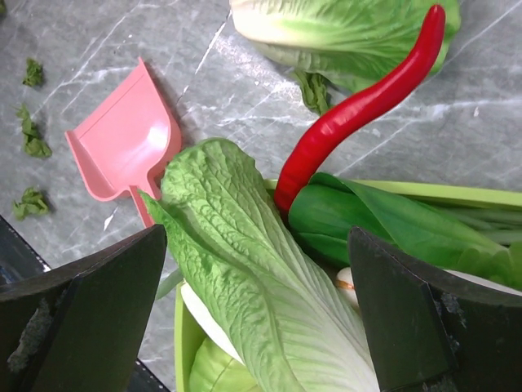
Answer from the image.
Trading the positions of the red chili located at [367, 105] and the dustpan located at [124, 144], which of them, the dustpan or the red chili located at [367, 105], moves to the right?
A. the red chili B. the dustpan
B. the dustpan

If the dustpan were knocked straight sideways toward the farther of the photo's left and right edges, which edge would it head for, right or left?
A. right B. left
A. right

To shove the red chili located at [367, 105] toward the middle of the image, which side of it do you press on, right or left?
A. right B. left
A. right

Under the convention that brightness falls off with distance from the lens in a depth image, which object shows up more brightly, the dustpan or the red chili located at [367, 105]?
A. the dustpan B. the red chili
B. the red chili

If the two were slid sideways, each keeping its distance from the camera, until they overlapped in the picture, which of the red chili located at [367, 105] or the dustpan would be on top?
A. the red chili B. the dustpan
A. the red chili

